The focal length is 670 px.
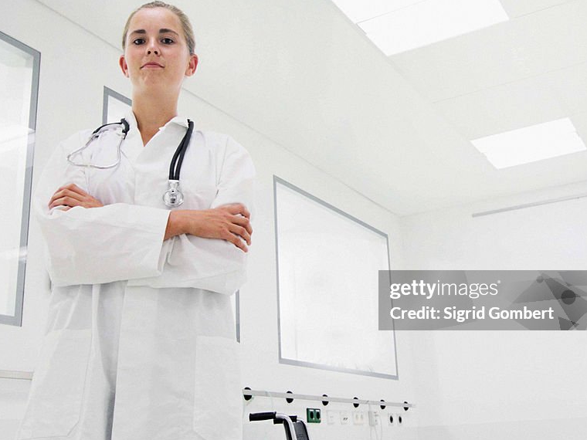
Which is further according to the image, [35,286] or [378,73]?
[378,73]

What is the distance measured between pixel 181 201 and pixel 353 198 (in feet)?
15.1

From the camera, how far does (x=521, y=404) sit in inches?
225

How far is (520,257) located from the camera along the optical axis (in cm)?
605

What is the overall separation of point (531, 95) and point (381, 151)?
3.90ft

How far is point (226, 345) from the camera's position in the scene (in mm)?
1198

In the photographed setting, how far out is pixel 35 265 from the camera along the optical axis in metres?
2.82

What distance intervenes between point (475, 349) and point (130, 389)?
17.6ft

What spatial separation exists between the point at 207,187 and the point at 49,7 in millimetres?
2309

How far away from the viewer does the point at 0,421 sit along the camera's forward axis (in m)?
2.50

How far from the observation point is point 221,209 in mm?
1278

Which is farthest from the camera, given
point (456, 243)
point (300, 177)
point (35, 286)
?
point (456, 243)

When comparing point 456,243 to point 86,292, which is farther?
point 456,243

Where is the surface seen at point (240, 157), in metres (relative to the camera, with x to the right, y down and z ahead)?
(-0.11, -0.13, 1.39)

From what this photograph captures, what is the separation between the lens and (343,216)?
5.62 metres

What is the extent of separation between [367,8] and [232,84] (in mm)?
992

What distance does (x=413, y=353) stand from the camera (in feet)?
20.8

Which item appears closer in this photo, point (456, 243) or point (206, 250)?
point (206, 250)

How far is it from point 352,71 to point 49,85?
1.73 metres

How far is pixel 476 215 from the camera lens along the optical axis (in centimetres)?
636

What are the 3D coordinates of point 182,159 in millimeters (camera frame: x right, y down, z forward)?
(-219, -120, 1326)

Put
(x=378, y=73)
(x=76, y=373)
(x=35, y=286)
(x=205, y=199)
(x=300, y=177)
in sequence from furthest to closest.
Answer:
(x=300, y=177) > (x=378, y=73) > (x=35, y=286) > (x=205, y=199) > (x=76, y=373)

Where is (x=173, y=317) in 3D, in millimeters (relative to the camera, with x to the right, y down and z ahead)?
(-211, 172, 1181)
